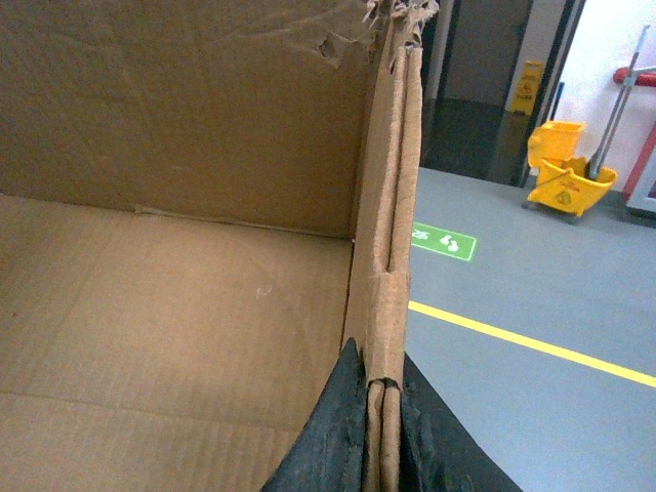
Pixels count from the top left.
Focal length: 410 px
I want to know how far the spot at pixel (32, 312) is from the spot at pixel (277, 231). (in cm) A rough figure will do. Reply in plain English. The distance from the spot at pixel (32, 312) to the spot at pixel (277, 231) is 18cm.
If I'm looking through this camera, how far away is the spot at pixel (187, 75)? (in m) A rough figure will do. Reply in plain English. Seen from the camera, the spot at pixel (187, 75) lies at a depth of 0.22m.
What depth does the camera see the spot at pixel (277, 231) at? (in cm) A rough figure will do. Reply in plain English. The spot at pixel (277, 231) lies at roughly 32cm from the camera.
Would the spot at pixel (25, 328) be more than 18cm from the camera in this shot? yes
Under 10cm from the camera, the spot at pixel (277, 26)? no
